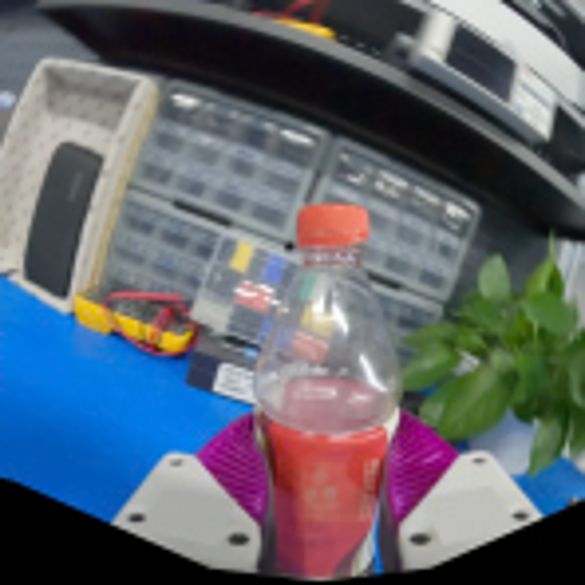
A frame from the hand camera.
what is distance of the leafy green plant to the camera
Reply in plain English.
About 301 mm from the camera.

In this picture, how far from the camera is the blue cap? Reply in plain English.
I can't spot any blue cap.

